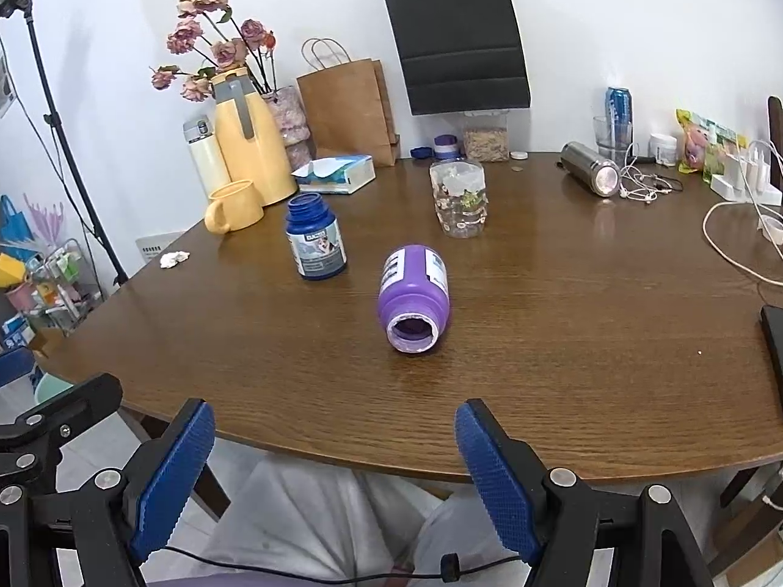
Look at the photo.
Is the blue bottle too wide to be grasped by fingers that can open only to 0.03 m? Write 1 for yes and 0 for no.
1
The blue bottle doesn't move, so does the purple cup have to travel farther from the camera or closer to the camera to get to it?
farther
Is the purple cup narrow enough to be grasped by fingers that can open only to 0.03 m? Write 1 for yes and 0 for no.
0
